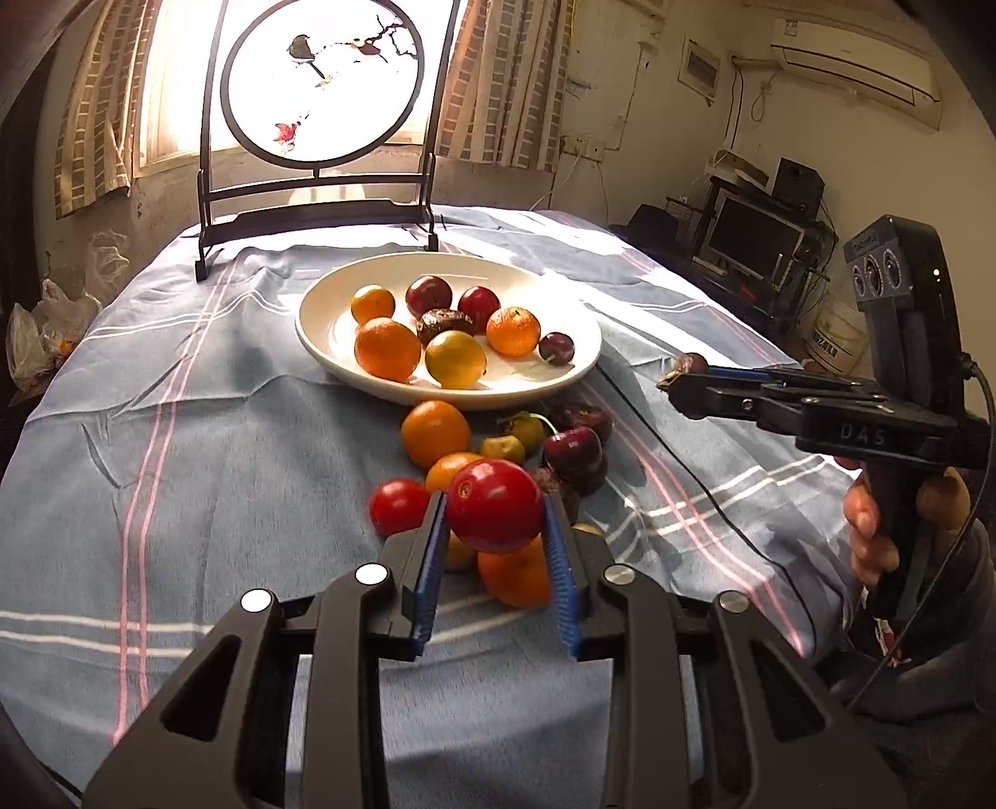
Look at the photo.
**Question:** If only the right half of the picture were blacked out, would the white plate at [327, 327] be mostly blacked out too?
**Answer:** no

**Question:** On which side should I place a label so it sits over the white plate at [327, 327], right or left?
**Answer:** left

